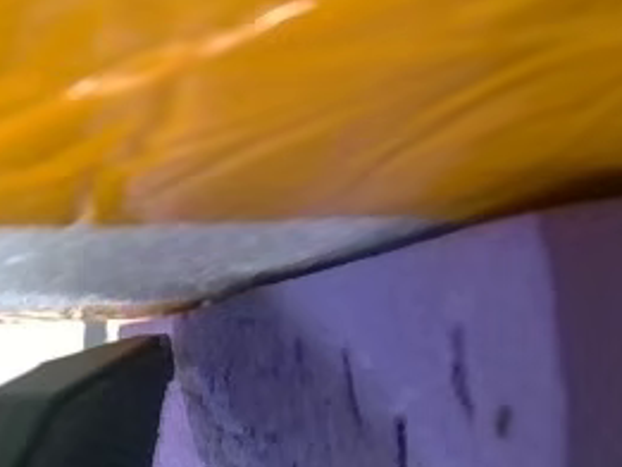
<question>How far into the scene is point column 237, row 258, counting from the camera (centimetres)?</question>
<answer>7.8</answer>
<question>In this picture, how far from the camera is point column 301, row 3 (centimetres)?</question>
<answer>4.0</answer>
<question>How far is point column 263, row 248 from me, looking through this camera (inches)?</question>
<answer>3.0</answer>
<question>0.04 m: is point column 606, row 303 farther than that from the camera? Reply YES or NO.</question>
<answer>YES</answer>
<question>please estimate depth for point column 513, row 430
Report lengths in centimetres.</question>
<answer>5.9</answer>
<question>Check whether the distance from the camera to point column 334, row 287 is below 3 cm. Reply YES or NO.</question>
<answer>NO</answer>
